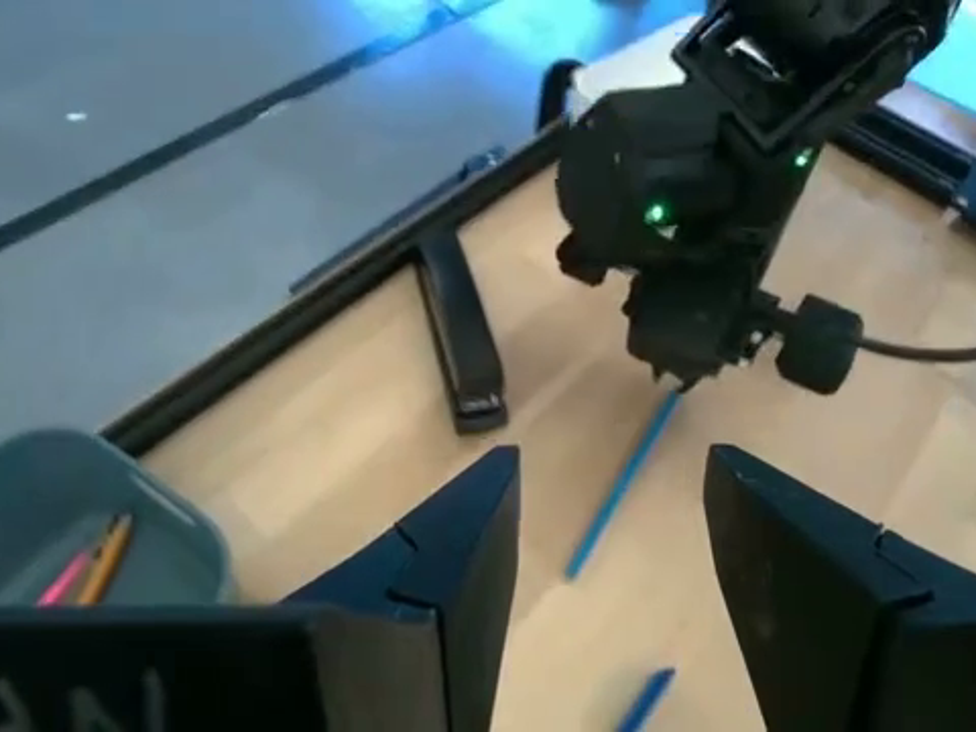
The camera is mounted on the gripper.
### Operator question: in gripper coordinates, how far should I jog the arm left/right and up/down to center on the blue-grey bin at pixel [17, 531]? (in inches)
left: 11.6, then down: 5.6

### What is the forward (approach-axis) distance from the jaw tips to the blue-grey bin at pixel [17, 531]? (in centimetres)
19.8

